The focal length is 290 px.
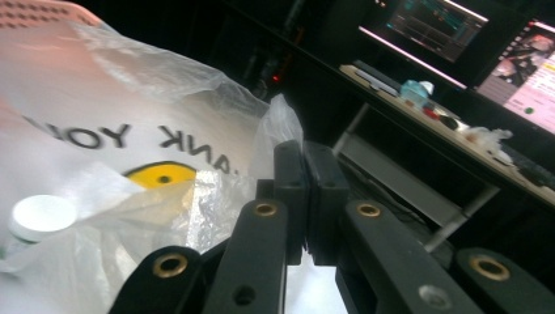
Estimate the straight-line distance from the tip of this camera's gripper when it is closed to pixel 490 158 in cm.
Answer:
119.6

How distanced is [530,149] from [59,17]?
5.893 ft

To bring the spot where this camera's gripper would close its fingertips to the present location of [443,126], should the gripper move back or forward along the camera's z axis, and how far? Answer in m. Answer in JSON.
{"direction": "forward", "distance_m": 1.005}

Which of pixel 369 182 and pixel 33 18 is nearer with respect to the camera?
pixel 33 18

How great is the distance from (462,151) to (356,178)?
1122 mm

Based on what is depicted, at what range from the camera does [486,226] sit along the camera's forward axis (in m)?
1.75

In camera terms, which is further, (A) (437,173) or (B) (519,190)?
(A) (437,173)

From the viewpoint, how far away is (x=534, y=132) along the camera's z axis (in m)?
1.25

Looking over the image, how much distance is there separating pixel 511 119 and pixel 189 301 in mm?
1648

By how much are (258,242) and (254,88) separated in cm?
200.5

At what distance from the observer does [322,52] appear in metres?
1.96

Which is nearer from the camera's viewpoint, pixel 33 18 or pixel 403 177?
pixel 33 18

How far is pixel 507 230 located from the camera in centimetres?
169.5

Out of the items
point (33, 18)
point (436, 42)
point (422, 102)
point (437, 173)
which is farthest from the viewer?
point (437, 173)

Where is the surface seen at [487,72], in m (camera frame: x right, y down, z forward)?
(0.949, -0.380, 1.271)

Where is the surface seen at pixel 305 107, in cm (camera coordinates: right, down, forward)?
(19.8, -33.8, 197.3)

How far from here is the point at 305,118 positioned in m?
1.98

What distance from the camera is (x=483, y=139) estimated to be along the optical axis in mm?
1113

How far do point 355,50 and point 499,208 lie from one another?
4.257 feet

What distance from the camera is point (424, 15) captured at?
1333 millimetres

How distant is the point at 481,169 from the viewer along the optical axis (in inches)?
36.87

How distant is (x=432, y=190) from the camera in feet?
5.12

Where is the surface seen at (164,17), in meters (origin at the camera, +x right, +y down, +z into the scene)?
(-0.569, -0.704, 1.429)

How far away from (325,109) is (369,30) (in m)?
0.53

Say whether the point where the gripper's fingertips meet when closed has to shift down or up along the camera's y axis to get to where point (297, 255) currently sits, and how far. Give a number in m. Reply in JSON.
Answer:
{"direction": "down", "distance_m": 0.022}

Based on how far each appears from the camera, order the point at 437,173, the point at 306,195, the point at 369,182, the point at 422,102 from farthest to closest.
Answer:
the point at 369,182
the point at 437,173
the point at 422,102
the point at 306,195

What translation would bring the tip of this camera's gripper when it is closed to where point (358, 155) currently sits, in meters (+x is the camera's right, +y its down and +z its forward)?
(0.477, -0.017, 1.597)
